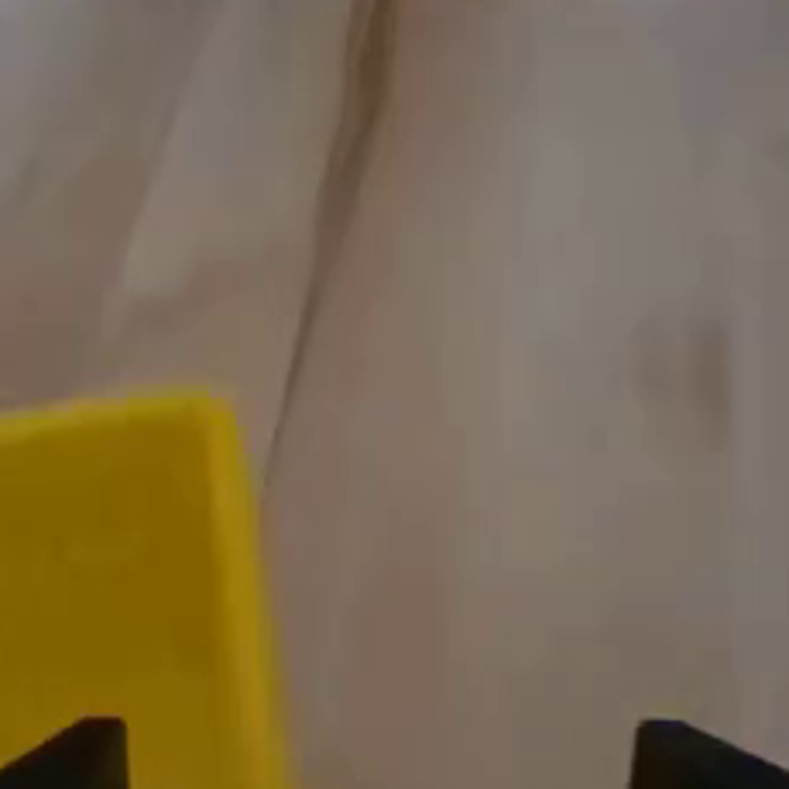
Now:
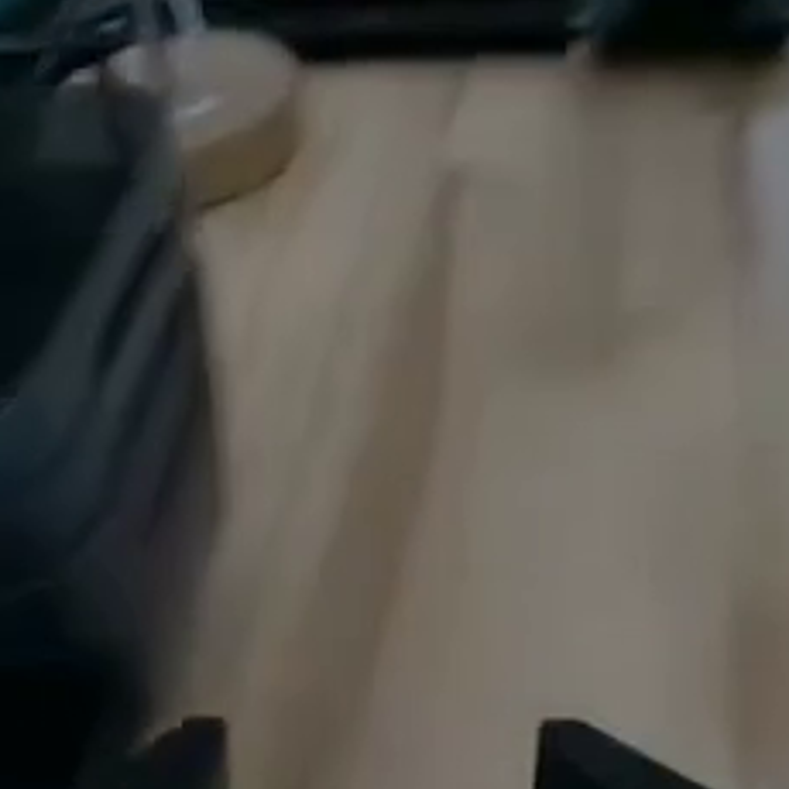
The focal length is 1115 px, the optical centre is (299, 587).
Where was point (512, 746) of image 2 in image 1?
out of view
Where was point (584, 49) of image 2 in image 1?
out of view
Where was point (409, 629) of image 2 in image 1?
out of view
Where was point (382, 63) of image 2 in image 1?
out of view
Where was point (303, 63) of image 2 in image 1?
out of view
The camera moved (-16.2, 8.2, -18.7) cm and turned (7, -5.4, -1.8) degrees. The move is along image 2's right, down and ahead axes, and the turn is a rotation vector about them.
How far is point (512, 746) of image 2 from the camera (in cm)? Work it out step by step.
Same point in image 1: out of view, so can't triangulate
Depth by eye ≈ 33.7 cm
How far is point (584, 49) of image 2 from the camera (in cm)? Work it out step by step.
Same point in image 1: out of view, so can't triangulate
Depth by eye ≈ 61.9 cm
